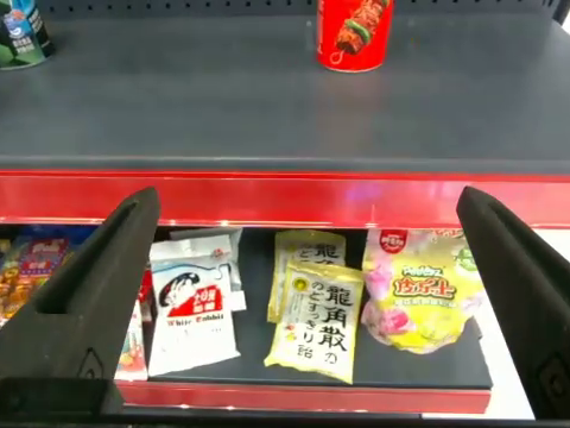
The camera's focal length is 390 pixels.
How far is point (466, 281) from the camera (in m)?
0.52
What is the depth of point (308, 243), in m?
0.74
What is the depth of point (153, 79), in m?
0.37
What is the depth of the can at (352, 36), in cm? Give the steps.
Physical size ≈ 6.2 cm
Endpoints: (318, 36), (387, 36)
Size in pixels = 387 − 318 = 69 px
Distance from the camera = focal length × physical size ÷ size in pixels = 390 × 6.2 ÷ 69 = 35.0 cm
